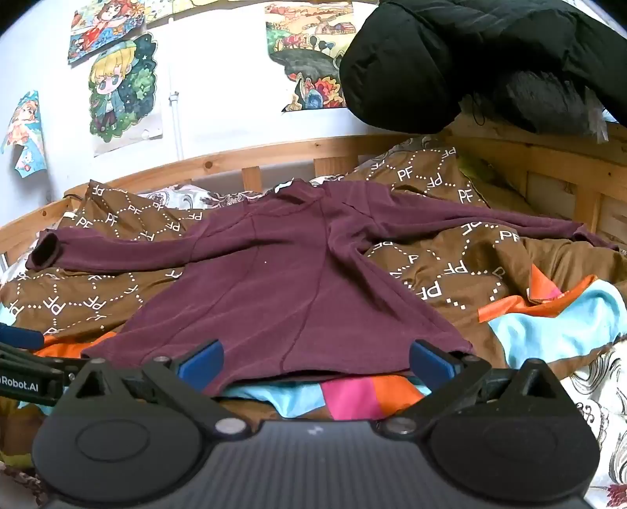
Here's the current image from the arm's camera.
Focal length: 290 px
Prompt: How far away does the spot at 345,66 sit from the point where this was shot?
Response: Around 43.8 cm.

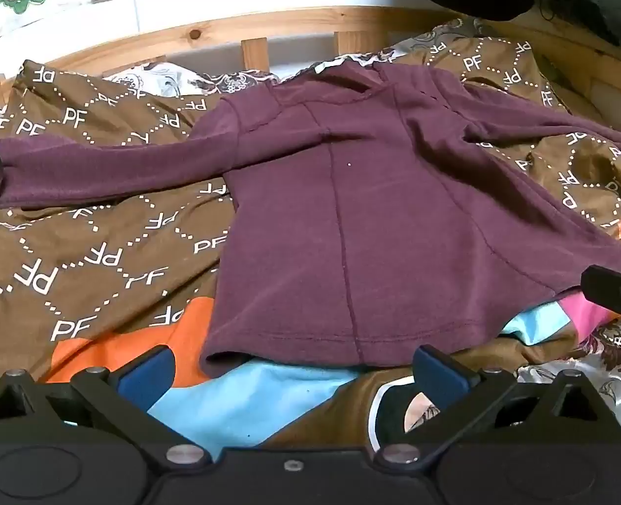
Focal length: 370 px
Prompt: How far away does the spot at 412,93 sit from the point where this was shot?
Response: Around 48.3 cm.

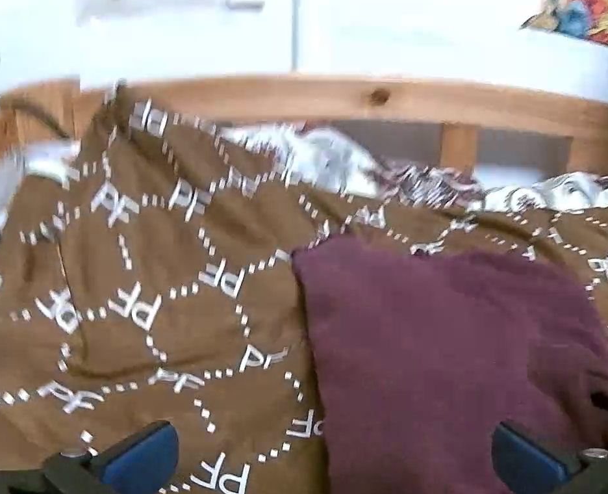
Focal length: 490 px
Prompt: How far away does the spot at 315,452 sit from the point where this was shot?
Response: Around 28.3 cm.

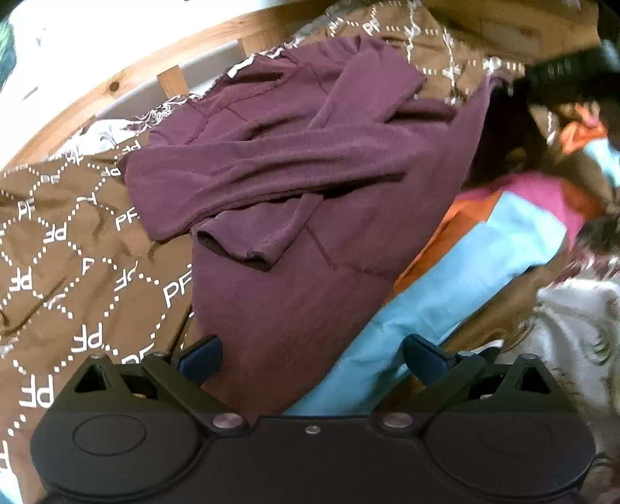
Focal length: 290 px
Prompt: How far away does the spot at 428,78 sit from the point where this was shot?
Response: Around 34.2 cm.

